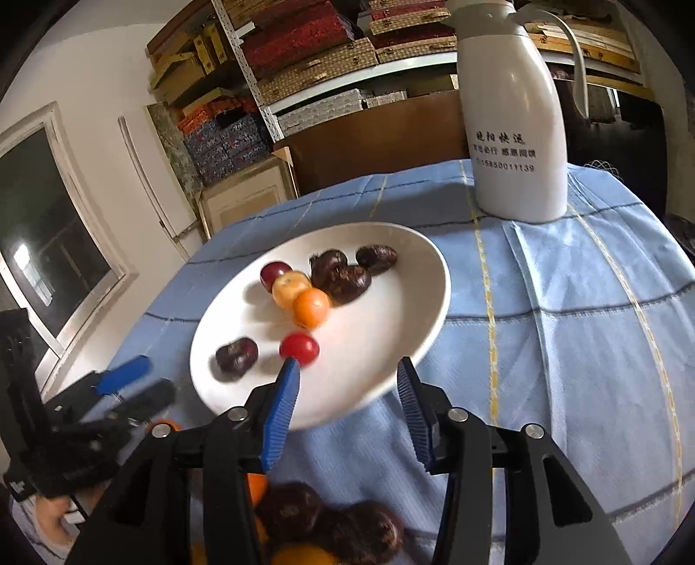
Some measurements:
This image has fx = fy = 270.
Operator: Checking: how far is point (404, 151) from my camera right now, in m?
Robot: approximately 0.963 meters
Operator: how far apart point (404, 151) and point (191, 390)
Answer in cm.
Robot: approximately 107.4 centimeters
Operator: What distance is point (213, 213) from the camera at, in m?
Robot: approximately 1.294 meters
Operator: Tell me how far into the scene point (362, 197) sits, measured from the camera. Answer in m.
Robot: approximately 0.481 meters
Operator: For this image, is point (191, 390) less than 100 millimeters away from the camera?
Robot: no
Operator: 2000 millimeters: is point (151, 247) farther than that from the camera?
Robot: no
